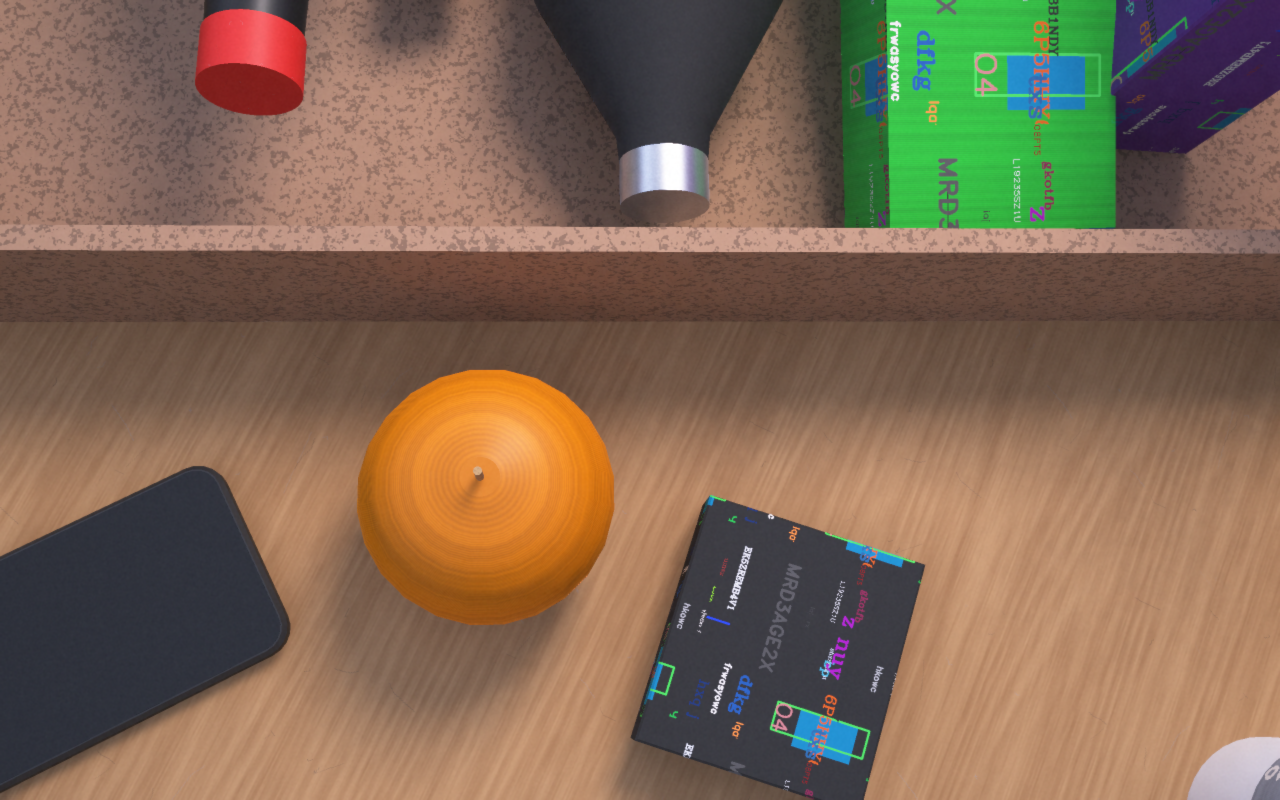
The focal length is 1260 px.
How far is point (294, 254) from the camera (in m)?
0.382
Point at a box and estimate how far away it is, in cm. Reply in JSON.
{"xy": [779, 653], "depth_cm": 40.8}
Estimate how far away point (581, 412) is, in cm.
40.0
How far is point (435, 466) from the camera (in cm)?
36.8
